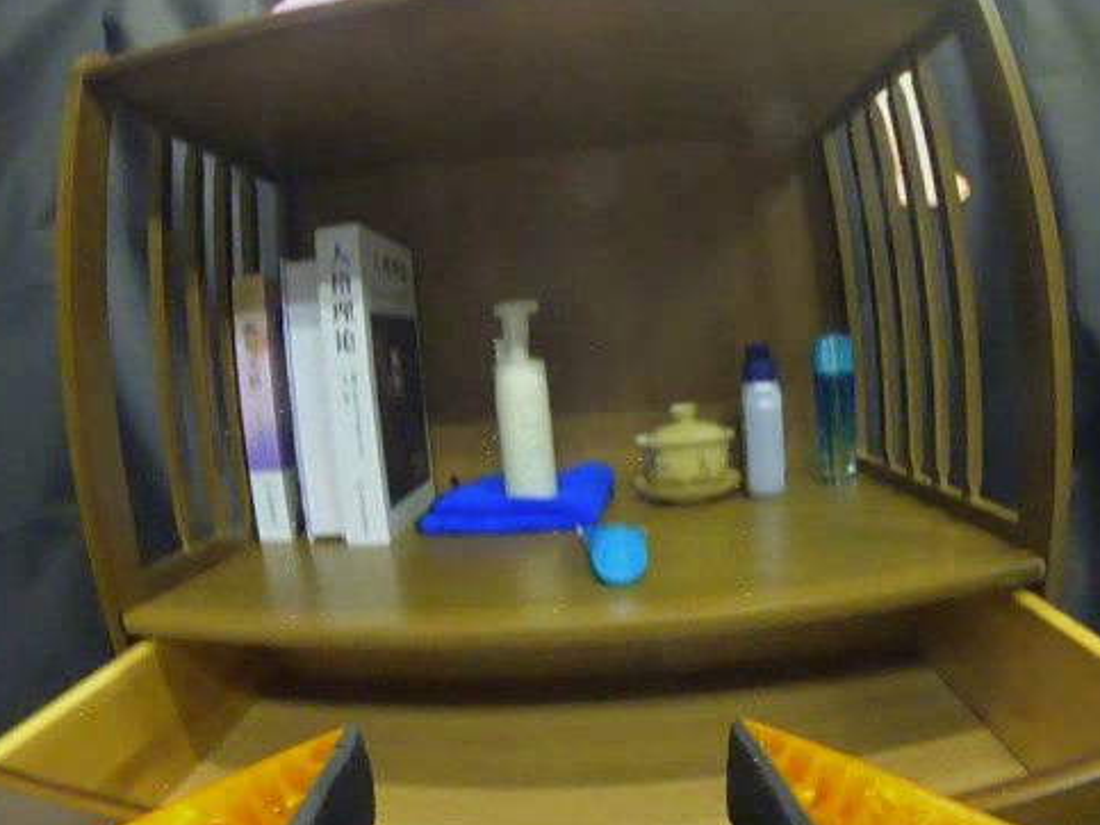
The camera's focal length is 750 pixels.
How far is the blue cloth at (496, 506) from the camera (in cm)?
58.6
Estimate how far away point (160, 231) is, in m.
0.453
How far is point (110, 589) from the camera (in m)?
0.372
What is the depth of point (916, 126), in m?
0.454
